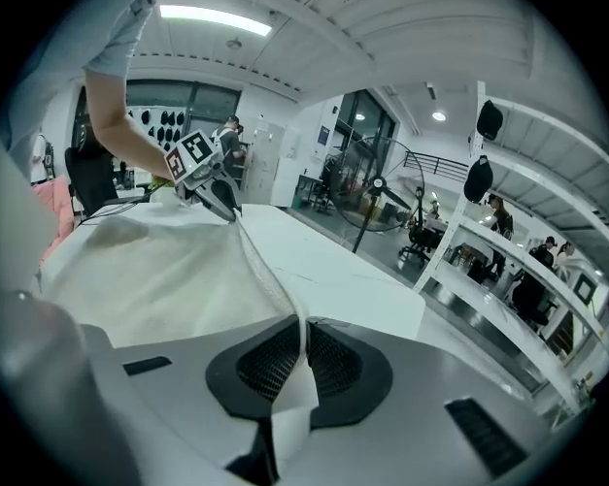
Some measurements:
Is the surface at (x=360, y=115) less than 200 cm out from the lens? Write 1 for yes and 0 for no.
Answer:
0
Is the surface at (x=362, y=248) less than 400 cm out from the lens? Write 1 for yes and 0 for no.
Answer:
1
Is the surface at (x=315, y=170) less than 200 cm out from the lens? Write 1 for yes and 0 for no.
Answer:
0
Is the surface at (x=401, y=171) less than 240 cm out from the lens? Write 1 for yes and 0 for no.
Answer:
1
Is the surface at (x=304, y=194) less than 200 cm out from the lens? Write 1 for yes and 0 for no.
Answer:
0
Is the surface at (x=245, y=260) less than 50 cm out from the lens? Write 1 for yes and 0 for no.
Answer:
1
